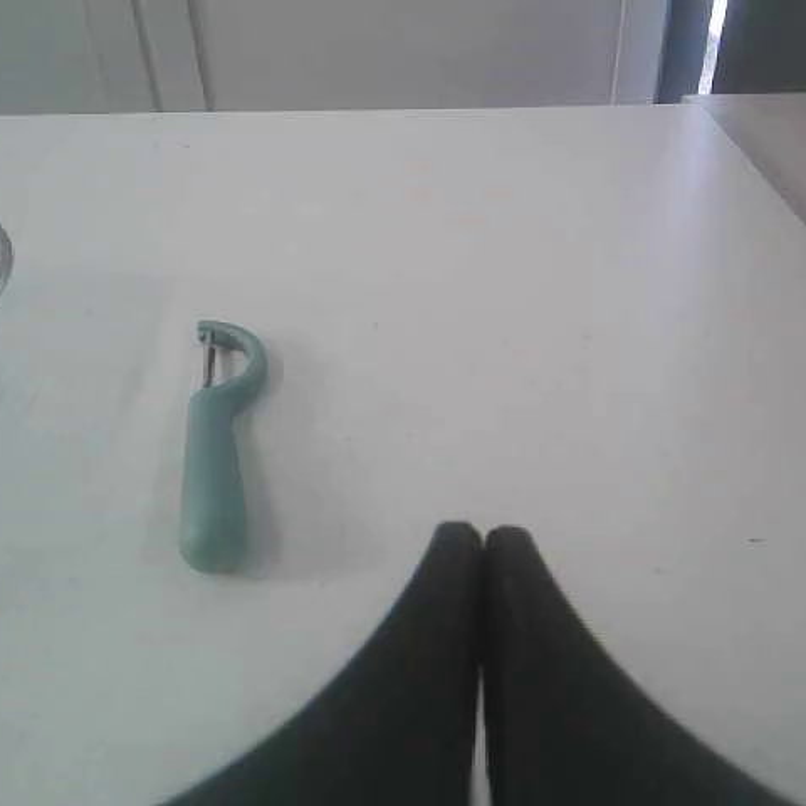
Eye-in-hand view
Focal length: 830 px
the handle offset from fingertips along pointing direction: 171 millimeters
left or right from the fingertips to the handle: left
